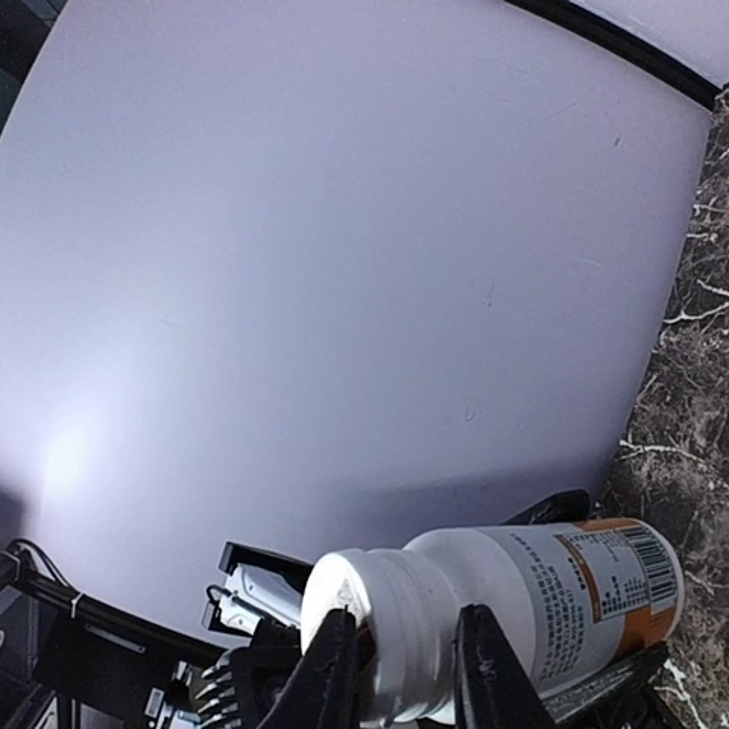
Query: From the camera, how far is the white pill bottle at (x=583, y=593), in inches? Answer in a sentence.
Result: From the viewpoint of this photo, the white pill bottle at (x=583, y=593) is 4.3 inches away.
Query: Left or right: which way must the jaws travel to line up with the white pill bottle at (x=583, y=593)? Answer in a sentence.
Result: With respect to the fingers, the white pill bottle at (x=583, y=593) is located on the right.
